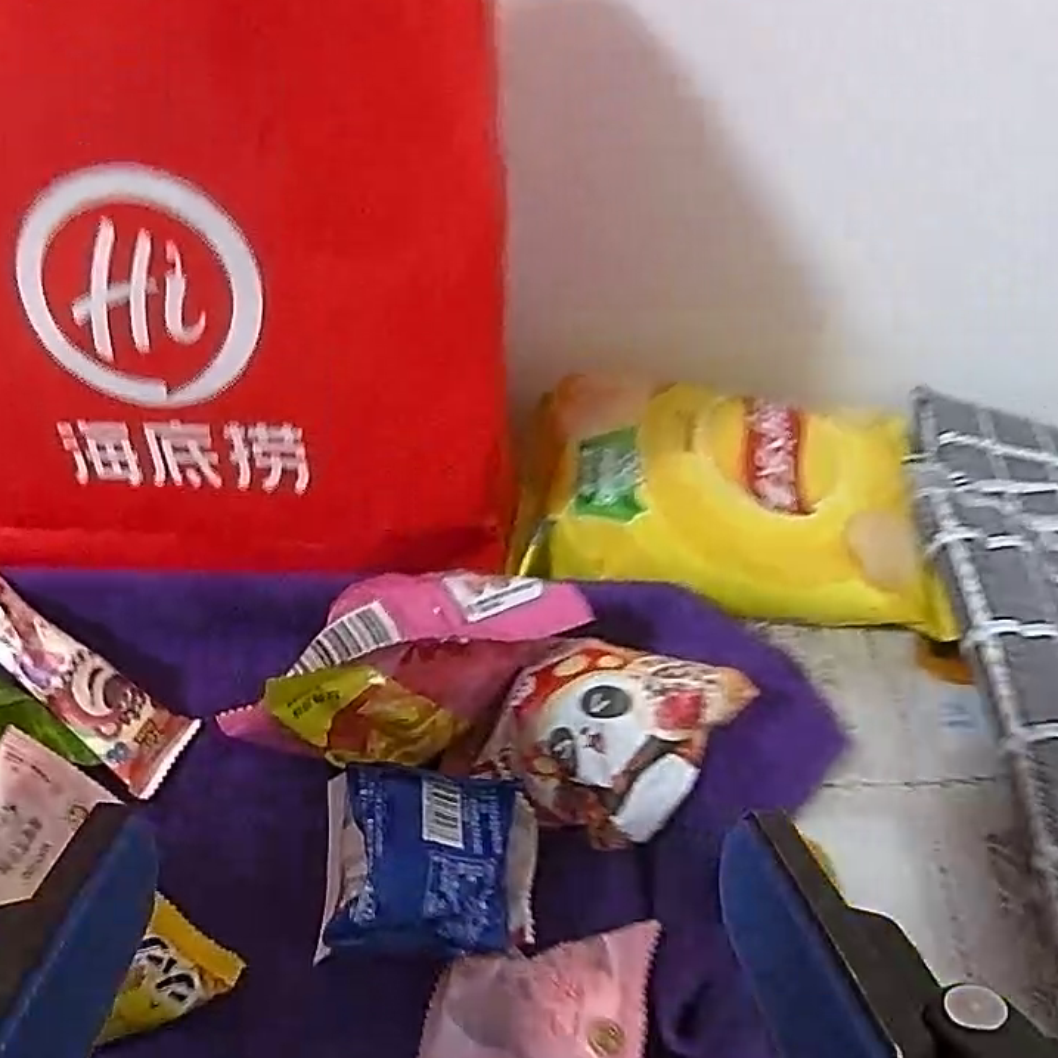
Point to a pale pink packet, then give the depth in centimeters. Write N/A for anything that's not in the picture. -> 548,1004, 23.3 centimeters
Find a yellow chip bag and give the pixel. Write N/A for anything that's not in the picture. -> 732,495
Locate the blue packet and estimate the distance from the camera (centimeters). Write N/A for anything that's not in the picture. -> 422,863, 24.4 centimeters
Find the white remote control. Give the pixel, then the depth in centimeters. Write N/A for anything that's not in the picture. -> N/A
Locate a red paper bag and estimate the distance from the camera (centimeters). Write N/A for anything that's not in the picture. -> 186,244, 24.5 centimeters
